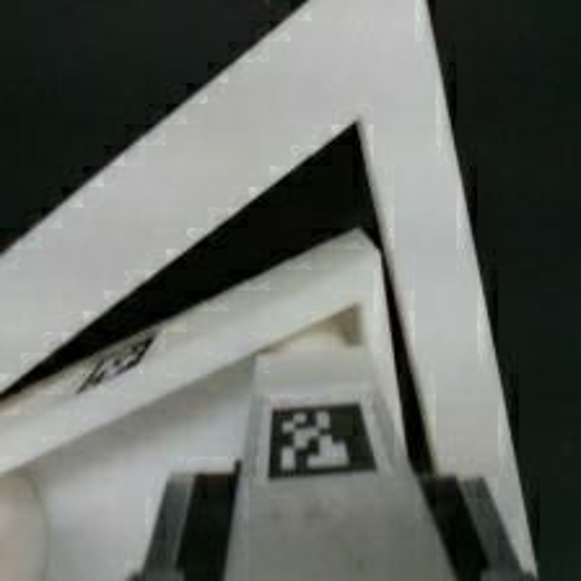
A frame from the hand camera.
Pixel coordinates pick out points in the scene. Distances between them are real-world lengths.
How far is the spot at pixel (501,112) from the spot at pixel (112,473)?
15.5 cm
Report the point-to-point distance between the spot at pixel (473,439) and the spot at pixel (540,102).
6.6 cm
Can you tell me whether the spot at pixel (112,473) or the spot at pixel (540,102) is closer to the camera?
the spot at pixel (540,102)
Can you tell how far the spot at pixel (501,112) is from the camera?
13.3 cm
